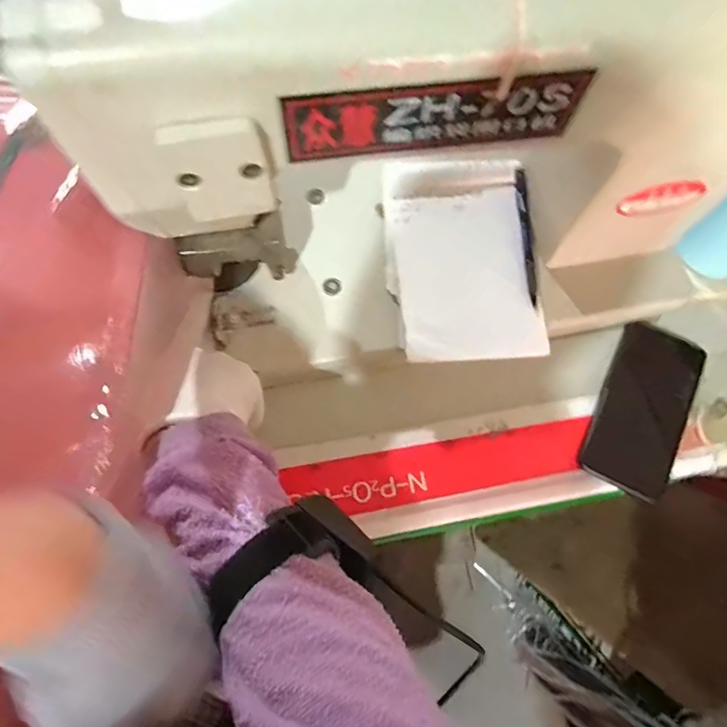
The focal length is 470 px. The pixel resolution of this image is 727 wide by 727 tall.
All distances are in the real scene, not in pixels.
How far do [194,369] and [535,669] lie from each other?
2.897 feet

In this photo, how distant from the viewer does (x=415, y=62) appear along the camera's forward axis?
223 mm

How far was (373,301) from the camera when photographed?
42.6 cm

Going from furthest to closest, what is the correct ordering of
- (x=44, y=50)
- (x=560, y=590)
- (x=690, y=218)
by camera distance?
(x=560, y=590) > (x=690, y=218) > (x=44, y=50)

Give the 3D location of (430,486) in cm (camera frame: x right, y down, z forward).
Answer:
(6.1, 11.2, 42.4)

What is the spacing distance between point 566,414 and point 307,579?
31.0 cm

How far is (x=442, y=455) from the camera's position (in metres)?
0.432

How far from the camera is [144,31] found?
20.1 centimetres

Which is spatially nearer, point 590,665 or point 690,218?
point 690,218

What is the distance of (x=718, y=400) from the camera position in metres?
0.458

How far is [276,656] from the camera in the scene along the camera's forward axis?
0.703ft

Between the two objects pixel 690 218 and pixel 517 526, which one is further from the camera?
pixel 517 526

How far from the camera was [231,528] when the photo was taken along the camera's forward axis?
0.830ft

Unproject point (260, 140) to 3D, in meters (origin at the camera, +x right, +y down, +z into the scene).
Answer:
(-0.054, -0.116, 0.244)

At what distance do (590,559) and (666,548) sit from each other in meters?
0.131

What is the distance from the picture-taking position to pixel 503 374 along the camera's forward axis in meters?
0.459

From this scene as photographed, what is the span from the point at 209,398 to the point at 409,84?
231 mm

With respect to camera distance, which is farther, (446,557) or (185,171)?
(446,557)

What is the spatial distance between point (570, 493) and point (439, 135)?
331 millimetres

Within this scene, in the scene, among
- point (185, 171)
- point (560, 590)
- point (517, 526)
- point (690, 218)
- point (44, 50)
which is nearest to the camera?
point (44, 50)

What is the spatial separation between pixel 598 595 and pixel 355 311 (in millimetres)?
737

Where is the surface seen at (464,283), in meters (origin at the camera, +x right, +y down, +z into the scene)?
(0.092, -0.072, 0.424)

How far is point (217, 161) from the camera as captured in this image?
247 mm
